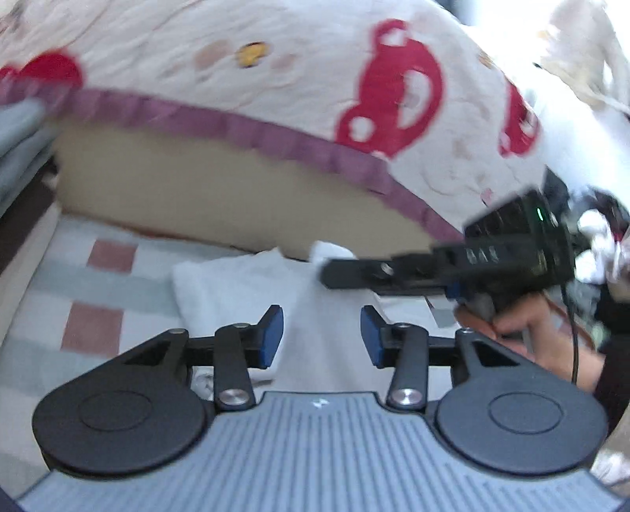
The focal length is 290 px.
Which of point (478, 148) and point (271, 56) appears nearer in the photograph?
point (271, 56)

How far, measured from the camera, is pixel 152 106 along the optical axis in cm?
32.2

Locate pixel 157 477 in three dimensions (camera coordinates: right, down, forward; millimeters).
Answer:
(-29, 41, 35)

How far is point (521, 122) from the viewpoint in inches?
20.13

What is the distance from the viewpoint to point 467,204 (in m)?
0.552

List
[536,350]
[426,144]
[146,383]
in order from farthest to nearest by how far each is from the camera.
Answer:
[426,144] → [536,350] → [146,383]

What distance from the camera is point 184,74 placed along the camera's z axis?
31.5 cm

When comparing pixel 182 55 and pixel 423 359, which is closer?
pixel 423 359

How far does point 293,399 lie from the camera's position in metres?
0.063

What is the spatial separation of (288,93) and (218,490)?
428mm

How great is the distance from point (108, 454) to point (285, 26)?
0.464m

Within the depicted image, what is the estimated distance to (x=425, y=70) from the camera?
403 millimetres

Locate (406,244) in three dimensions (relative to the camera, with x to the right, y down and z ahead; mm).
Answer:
(174, -19, 571)

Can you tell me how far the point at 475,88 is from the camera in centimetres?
44.1

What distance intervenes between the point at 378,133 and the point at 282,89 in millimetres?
164

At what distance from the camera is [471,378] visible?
65 millimetres

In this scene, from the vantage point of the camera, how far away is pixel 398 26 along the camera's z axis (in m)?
0.362

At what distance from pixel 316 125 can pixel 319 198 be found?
120 millimetres

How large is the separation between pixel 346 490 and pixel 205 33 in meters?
0.463

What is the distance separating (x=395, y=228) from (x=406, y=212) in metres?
0.037

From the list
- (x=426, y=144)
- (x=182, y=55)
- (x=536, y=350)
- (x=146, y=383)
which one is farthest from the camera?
(x=426, y=144)

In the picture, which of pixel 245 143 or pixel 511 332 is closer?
pixel 511 332

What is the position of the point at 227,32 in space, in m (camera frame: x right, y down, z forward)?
(-0.129, -0.308, 0.306)
